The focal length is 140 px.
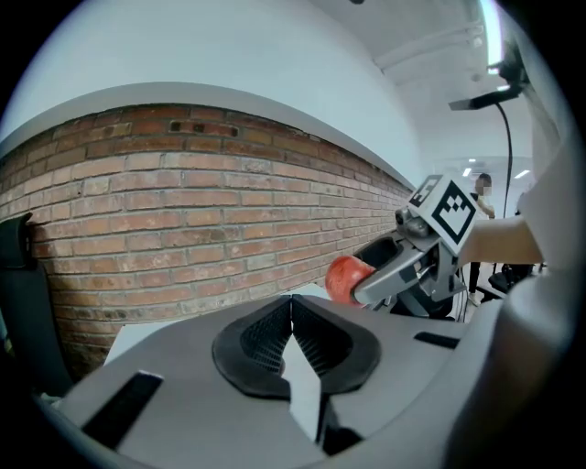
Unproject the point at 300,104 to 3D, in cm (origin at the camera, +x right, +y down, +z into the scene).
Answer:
(3.0, -42.3, 36.2)

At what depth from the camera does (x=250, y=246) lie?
478 millimetres

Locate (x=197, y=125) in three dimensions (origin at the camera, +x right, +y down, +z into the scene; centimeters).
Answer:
(-30.2, -34.1, 32.6)

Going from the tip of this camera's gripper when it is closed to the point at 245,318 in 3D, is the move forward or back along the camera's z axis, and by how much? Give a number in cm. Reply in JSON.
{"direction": "back", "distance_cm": 3.4}

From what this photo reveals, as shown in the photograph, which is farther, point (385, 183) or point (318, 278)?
point (385, 183)

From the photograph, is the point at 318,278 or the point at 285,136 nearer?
the point at 285,136

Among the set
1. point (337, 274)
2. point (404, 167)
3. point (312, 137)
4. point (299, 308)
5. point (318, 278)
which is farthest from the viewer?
point (404, 167)

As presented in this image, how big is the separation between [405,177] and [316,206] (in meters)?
1.156

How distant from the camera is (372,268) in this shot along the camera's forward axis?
0.538ft

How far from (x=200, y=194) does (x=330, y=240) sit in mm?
611

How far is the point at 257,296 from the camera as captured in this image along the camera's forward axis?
510mm

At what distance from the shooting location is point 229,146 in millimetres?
396

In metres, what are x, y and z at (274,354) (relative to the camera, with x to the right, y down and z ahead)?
(-0.012, 0.086, 0.079)

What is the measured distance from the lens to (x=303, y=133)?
545 millimetres

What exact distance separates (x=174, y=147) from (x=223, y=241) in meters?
0.338

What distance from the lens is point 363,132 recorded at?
575mm

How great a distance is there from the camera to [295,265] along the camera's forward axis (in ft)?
1.954

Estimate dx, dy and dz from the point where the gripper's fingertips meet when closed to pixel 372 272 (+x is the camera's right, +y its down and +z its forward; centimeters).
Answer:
(8.8, -0.5, 3.8)

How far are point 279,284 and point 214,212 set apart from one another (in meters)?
0.378

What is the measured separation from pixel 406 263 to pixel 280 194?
0.470m

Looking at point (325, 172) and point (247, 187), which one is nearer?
point (247, 187)

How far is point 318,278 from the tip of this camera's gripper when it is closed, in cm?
61.6

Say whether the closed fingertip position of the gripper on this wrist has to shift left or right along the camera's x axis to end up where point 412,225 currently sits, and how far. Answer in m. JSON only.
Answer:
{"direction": "right", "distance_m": 0.147}

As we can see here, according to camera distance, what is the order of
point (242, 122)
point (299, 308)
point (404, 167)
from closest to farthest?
point (299, 308)
point (242, 122)
point (404, 167)

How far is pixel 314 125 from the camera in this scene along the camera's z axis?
45.6 centimetres

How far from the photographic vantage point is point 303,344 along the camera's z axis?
8.6 cm

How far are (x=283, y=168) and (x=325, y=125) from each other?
237mm
